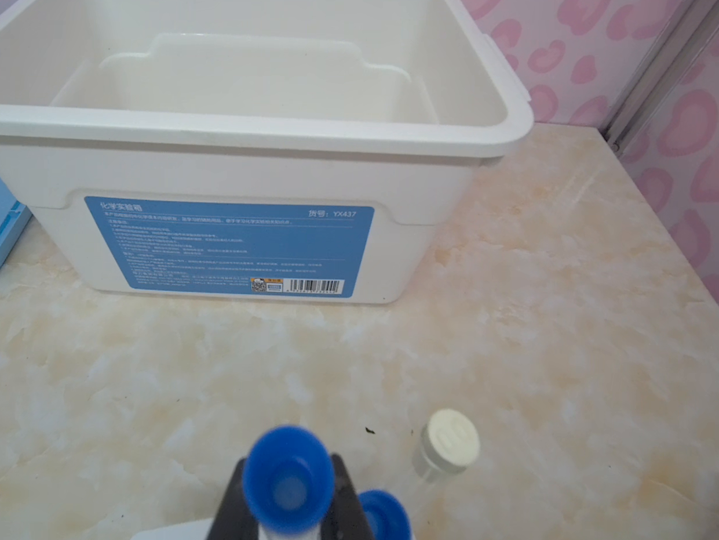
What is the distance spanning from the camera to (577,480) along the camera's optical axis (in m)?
0.293

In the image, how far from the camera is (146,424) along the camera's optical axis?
249 mm

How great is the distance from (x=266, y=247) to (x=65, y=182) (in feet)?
0.421

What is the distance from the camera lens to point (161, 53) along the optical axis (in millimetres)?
341

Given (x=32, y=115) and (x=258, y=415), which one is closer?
(x=32, y=115)

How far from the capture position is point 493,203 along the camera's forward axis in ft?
1.484

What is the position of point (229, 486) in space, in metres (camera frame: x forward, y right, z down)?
(0.079, -0.028, 0.043)

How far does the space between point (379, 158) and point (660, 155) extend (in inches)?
20.21

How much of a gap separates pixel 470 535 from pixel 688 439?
0.591 ft

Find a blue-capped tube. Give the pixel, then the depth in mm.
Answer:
[287, 487], 72 mm

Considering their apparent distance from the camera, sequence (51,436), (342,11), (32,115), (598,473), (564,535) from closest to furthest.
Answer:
1. (32,115)
2. (51,436)
3. (564,535)
4. (598,473)
5. (342,11)

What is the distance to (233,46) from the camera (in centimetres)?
34.9

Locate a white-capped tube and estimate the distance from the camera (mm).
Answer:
(446, 444), 119 mm

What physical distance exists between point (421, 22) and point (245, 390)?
326 mm

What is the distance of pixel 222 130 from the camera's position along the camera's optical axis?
17.5 cm

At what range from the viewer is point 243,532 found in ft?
0.224

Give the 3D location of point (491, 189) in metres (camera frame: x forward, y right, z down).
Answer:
(0.466, 0.140, -0.084)

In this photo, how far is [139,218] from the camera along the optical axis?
22.6 cm

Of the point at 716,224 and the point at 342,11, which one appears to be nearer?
the point at 342,11
